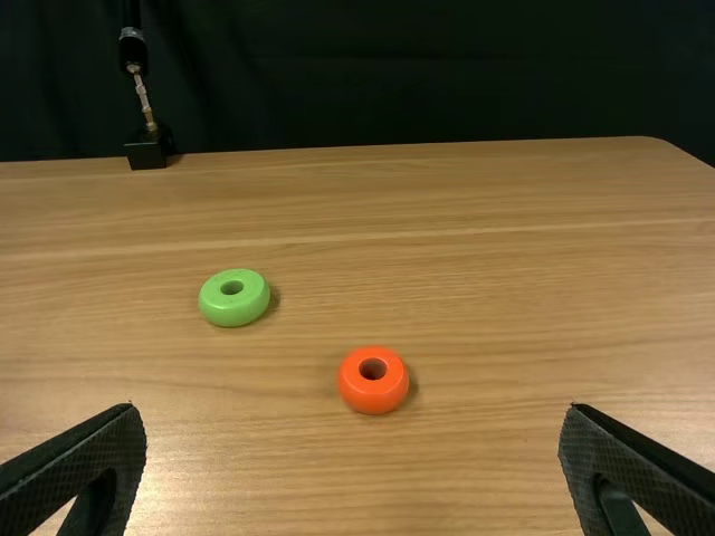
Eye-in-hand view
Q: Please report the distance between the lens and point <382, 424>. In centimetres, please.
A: 25.4 cm
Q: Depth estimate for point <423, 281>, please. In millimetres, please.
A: 359 mm
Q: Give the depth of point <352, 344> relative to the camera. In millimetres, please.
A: 306 mm
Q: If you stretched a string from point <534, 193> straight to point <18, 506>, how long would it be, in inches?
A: 19.8 in
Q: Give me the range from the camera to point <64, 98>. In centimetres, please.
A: 65.8 cm
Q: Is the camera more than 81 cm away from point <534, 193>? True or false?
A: false
